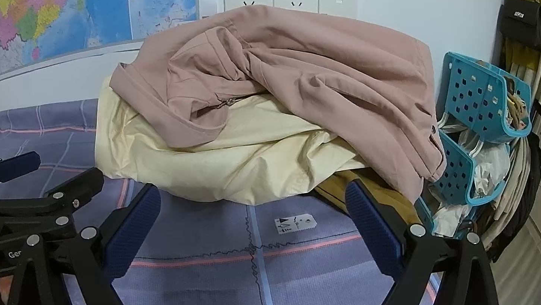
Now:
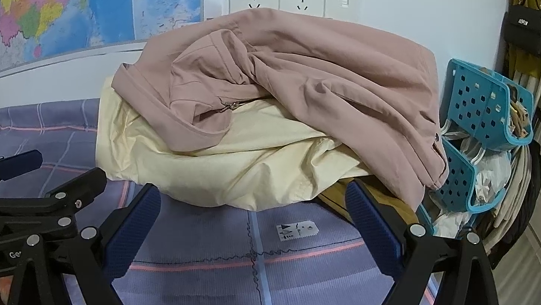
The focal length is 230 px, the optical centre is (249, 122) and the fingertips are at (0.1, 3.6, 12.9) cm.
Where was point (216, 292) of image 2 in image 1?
[216, 287]
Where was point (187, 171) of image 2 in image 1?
[186, 168]
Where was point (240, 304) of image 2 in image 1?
[240, 302]
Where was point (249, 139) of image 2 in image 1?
[246, 134]
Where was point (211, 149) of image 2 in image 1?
[208, 144]
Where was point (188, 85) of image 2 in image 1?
[185, 82]
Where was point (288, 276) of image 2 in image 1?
[287, 269]
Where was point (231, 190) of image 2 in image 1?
[229, 184]
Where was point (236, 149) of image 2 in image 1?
[233, 143]
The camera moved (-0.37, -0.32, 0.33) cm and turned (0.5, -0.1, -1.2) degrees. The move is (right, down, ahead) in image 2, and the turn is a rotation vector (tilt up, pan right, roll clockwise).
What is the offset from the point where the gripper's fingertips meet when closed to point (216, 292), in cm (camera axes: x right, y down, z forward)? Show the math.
In image 1: (216, 287)
Lens distortion: too large to triangulate
Depth ~ 16.7 cm
Right of the camera ~ -3.0 cm
Down from the camera ~ 15.5 cm
Offset = (right, down, depth) - fingertips = (-3.0, 15.5, 16.7) - (0.1, 3.6, 12.9) = (-3.1, 11.9, 3.8) cm
Between the fingers? no
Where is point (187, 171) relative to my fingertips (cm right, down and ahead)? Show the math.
In image 1: (186, 168)
Lens distortion: small
Without the rotation = (186, 168) rotated by (-0.5, 0.1, 1.2) degrees = (185, 169)
Shift in x = 185 - 187 = -2 px, too small to triangulate
Depth ~ 23.9 cm
Right of the camera ~ -6.8 cm
Down from the camera ~ 5.3 cm
Offset = (right, down, depth) - fingertips = (-6.8, 5.3, 23.9) - (0.1, 3.6, 12.9) = (-6.9, 1.7, 11.0) cm
Between the fingers? no
